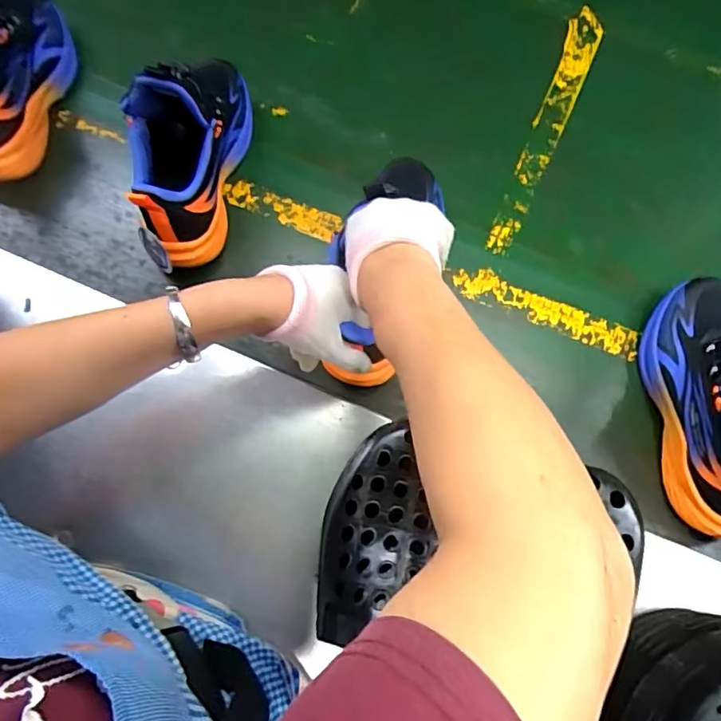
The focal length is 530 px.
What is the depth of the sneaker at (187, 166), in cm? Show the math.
Edge pixels: (184, 65), (196, 267)
True size across the line of sight ~ 19.9 cm
Size in pixels = sqrt((196 - 184)**2 + (267 - 65)**2) = 202 px
Depth = focal length * true size / size in pixels = 530 * 19.9 / 202 = 52.2 cm
